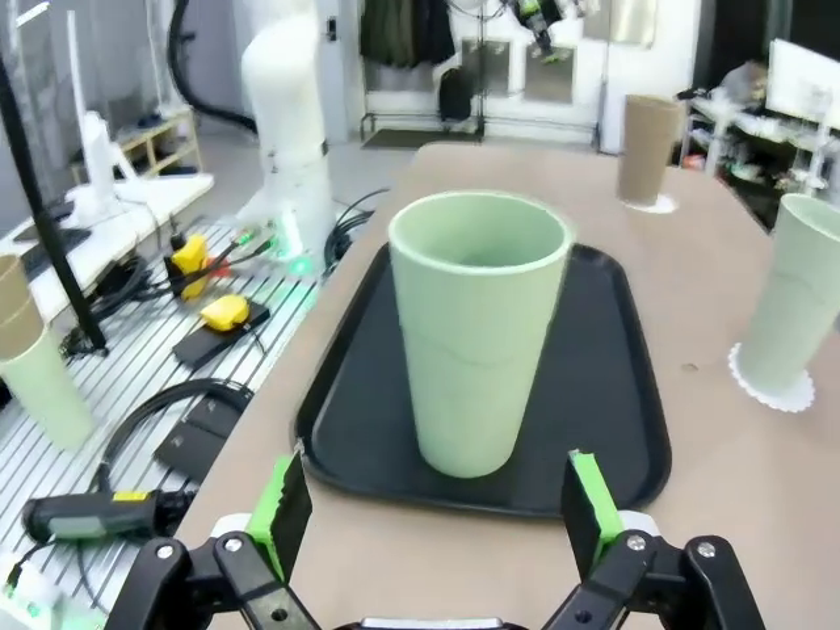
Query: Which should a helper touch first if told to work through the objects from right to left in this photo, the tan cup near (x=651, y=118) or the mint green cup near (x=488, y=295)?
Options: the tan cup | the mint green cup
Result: the tan cup
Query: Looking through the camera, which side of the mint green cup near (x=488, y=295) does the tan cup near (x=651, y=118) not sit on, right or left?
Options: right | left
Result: left
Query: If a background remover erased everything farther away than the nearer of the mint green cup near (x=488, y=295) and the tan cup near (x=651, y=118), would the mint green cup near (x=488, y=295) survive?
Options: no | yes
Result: yes
